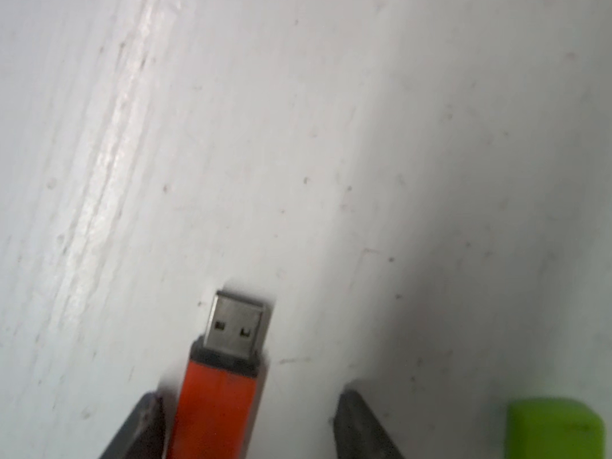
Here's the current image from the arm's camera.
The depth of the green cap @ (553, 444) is 10.2 cm.
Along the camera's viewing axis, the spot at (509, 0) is 9.2 cm out.
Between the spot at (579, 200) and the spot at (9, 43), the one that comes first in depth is the spot at (9, 43).
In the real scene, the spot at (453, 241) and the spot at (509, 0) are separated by 5.3 cm, point to point.
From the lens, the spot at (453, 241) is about 10.0 cm away.
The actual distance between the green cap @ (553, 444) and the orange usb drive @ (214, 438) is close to 7.8 cm.
